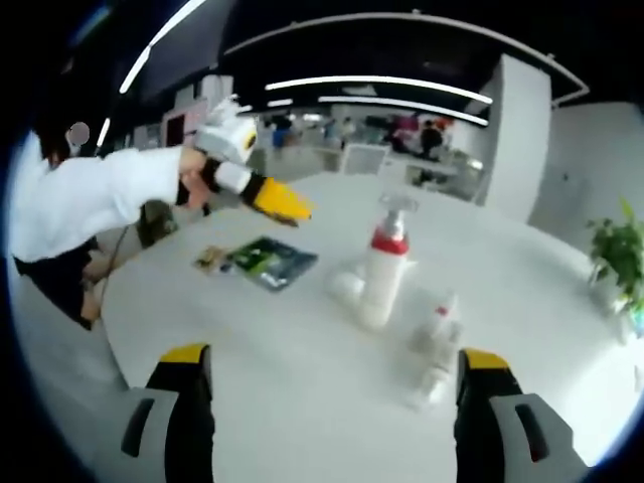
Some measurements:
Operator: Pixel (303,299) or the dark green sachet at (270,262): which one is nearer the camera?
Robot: pixel (303,299)
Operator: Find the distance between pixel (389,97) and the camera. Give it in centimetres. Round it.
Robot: 289
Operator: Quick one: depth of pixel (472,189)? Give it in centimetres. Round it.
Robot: 171
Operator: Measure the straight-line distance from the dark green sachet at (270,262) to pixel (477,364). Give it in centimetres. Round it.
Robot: 35
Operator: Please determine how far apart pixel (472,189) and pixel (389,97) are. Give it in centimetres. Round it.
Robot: 240
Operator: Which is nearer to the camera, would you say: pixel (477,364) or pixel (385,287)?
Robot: pixel (477,364)
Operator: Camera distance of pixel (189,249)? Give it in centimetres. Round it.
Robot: 40
